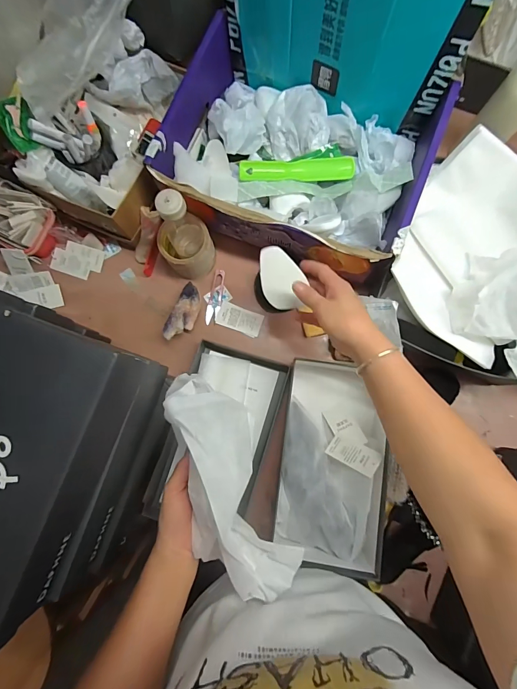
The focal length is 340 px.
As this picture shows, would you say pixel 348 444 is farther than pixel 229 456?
Yes

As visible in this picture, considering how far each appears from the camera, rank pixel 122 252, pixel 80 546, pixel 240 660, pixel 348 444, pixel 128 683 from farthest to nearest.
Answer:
pixel 122 252, pixel 348 444, pixel 80 546, pixel 128 683, pixel 240 660

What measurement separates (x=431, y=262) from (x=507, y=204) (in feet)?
0.484

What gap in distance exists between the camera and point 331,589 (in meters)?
0.392

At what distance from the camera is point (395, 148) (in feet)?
1.871

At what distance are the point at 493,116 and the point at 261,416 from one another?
2.019 ft

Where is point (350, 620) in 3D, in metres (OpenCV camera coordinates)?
(0.087, 0.262, 0.318)

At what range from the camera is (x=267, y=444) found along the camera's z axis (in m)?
0.586

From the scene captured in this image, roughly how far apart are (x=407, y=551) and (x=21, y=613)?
49.7cm

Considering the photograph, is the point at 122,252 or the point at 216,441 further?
the point at 122,252

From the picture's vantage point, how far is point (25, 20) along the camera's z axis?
0.521 m

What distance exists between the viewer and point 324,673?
234 mm

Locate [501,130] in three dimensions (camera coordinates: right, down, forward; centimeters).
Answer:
(38.8, -34.2, 53.7)

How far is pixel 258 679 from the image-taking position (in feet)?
0.791

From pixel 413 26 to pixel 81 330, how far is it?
0.629 meters

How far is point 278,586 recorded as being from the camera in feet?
1.150

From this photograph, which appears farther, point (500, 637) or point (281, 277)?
point (281, 277)

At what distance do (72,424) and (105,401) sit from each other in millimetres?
37

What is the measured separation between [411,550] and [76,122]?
0.886m

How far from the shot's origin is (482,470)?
0.923 feet

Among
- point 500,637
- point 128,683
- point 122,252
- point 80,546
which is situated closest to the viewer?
point 500,637

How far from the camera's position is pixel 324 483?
1.626 ft

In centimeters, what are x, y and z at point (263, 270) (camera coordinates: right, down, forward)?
(0.7, -10.4, 47.1)
